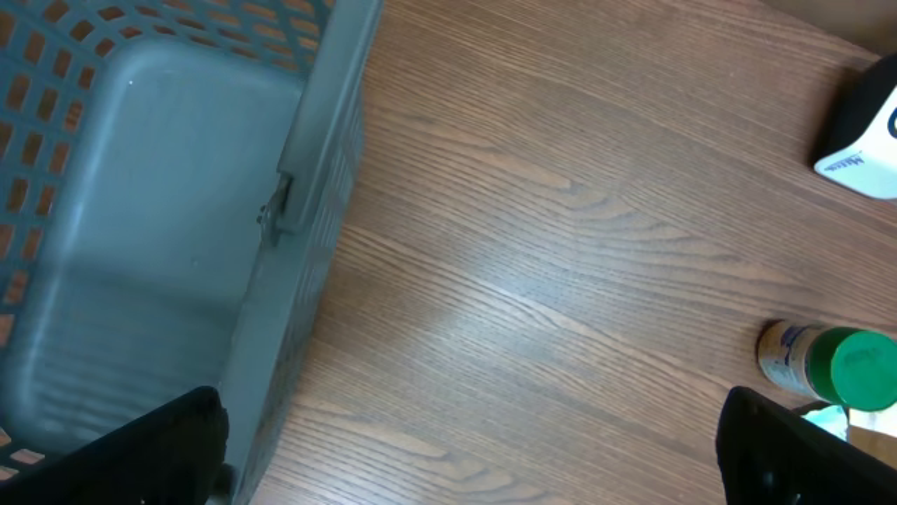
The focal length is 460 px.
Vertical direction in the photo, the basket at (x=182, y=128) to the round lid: down.
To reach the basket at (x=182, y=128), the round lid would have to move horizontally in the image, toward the left.
